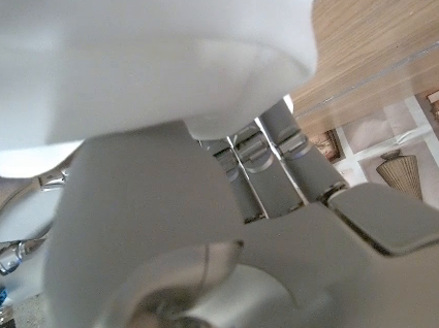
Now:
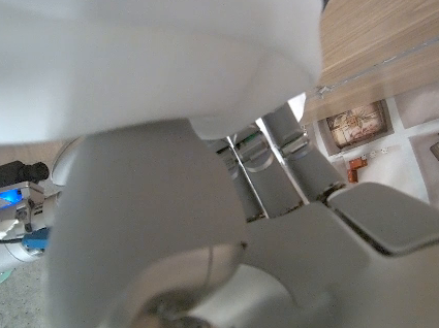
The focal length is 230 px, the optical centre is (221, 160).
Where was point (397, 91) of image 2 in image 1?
[343, 121]
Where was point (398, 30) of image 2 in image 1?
[332, 75]
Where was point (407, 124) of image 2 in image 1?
[355, 149]
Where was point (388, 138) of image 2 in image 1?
[342, 163]
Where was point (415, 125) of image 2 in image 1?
[362, 150]
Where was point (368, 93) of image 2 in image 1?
[320, 124]
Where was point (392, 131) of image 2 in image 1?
[344, 156]
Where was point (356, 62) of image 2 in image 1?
[304, 100]
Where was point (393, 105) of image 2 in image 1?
[341, 134]
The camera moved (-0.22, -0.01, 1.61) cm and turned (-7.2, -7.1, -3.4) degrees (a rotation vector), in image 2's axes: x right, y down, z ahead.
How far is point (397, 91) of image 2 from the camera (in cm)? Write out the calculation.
In image 1: (343, 121)
Lens distortion: small, but non-square pixels can throw off triangulation
Depth by eye ≈ 47.7 cm
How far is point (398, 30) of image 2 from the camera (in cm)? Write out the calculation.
In image 1: (332, 75)
Lens distortion: small, but non-square pixels can throw off triangulation
Depth by eye ≈ 21.7 cm
